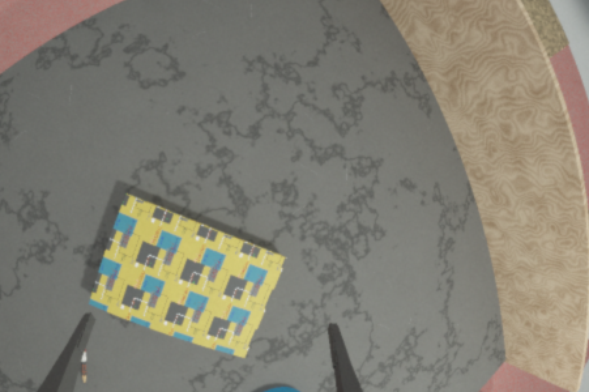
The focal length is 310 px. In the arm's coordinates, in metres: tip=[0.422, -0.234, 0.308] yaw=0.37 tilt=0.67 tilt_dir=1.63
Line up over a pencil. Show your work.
Pencil: pixel (84, 367)
Going straight down, the gripper lands at: (189, 239)
Offset right in the picture ≈ -0.168 m
Offset up in the picture ≈ -0.192 m
Picture right, in the arm's axes = (cos(yaw), sin(yaw)) = (cos(0.37), sin(0.37)) = (0.932, 0.362)
Picture up, in the arm's axes = (-sin(yaw), cos(yaw)) = (-0.362, 0.932)
Move = offset right × picture right + offset up × picture up = -0.168 × (0.932, 0.362) + (-0.192) × (-0.362, 0.932) = (-0.087, -0.240) m
Target = tip + move = (0.422, -0.234) + (-0.087, -0.240) = (0.335, -0.474) m
Distance to move = √((-0.087)² + (-0.240)²) = 0.255 m
Lined up to begin with (within 0.02 m)? 0.255 ≥ 0.02, so no
